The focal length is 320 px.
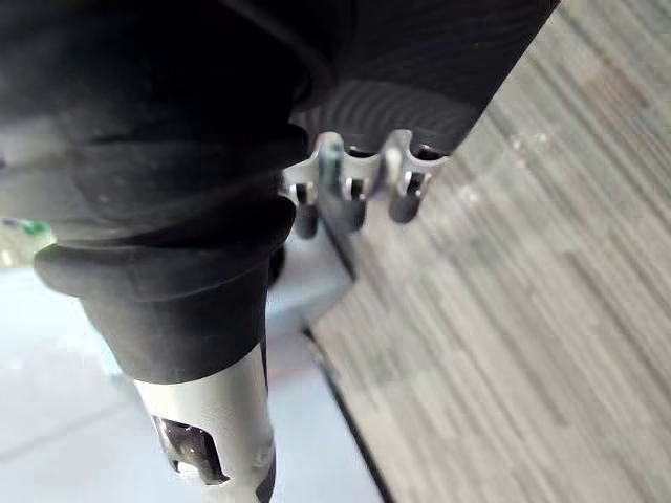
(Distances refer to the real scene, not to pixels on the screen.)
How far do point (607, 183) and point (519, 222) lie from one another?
148 mm

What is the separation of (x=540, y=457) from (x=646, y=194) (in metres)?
0.631

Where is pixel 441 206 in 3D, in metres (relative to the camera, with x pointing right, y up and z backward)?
(0.265, 0.132, -0.736)

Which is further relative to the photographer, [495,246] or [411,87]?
[495,246]

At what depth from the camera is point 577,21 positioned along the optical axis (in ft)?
1.479

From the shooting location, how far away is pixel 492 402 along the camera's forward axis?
0.801 m

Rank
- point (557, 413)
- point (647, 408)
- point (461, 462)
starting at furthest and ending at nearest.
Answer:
point (461, 462) > point (557, 413) > point (647, 408)

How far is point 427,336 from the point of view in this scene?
0.904 metres

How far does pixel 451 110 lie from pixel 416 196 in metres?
0.083

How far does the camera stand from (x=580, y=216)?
0.530m

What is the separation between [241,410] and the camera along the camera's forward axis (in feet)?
0.238

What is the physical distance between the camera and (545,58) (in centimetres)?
49.6

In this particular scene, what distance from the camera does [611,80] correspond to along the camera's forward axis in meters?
0.443

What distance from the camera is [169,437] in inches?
2.83

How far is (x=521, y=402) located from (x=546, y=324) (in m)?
0.230

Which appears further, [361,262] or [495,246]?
[361,262]

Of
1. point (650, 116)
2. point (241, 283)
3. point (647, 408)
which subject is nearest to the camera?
point (241, 283)

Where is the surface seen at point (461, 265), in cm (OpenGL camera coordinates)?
(31.5, -0.6, -74.4)

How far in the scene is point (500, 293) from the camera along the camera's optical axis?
688mm

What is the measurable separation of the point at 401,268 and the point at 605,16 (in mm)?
626

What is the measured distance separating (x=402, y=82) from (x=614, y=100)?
593 mm

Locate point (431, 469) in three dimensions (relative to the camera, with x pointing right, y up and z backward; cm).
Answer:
(36.0, -73.0, -110.0)

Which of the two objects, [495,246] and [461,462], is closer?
[495,246]
